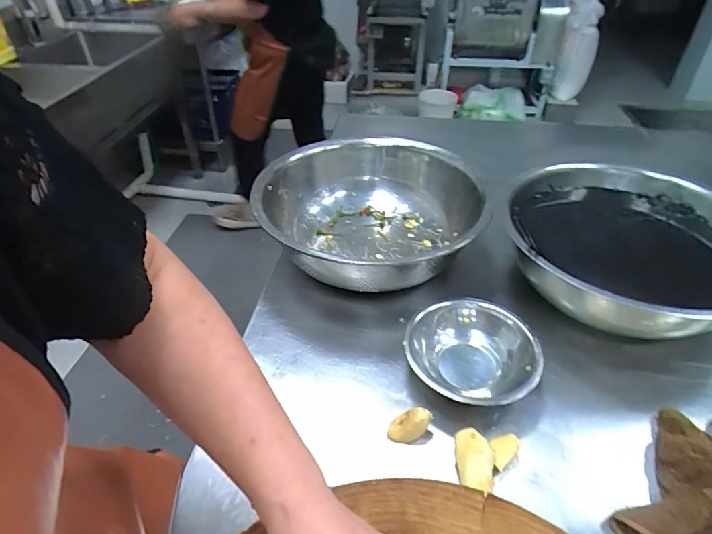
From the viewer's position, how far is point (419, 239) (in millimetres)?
831

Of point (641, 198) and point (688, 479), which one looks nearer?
point (688, 479)

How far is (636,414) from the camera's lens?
1.911ft

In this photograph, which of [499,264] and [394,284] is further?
[499,264]

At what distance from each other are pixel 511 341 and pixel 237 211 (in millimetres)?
1969

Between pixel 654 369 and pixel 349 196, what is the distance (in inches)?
23.27

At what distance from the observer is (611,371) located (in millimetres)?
635

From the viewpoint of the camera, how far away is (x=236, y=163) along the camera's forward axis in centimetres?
259.1

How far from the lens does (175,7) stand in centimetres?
152.2

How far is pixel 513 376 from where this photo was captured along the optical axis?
0.572 m

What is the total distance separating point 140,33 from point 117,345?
2125mm

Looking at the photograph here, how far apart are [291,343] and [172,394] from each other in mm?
337

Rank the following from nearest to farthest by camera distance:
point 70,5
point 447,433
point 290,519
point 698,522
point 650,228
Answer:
point 290,519 → point 698,522 → point 447,433 → point 650,228 → point 70,5

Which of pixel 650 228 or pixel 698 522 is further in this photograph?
pixel 650 228

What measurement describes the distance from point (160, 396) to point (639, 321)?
23.31 inches

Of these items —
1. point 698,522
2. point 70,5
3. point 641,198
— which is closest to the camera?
point 698,522

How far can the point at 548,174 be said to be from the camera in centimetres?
83.5

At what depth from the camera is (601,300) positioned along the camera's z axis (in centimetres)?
59.9

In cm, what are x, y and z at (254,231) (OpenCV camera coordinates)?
(-49.4, -17.2, 219.7)

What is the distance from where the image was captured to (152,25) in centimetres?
198.6

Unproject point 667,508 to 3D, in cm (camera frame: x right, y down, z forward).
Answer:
(30.5, 23.6, 44.1)

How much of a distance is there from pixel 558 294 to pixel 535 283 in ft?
0.210

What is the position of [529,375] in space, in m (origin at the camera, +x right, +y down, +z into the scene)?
(0.217, 0.135, 0.563)
